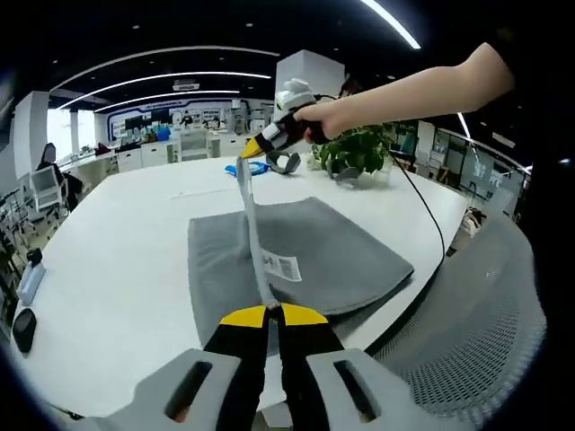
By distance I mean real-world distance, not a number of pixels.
d(point x=242, y=308, point x=256, y=109): 646.3 centimetres
point x=188, y=225 vs point x=256, y=109 closest: point x=188, y=225
3D dist point x=386, y=77 to point x=188, y=225: 480.8 centimetres
point x=242, y=308 camera distance: 22.1 centimetres
closest between point x=353, y=118 and point x=386, y=77: point x=353, y=118
